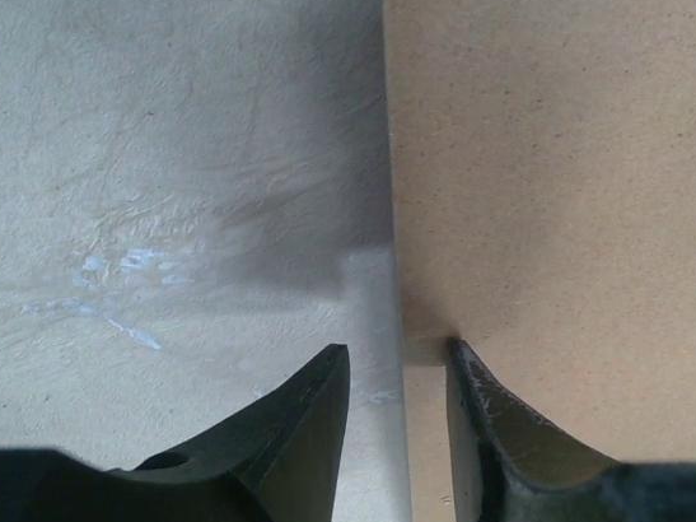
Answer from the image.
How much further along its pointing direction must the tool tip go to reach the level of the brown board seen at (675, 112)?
roughly 24mm
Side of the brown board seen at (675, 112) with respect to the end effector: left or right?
right
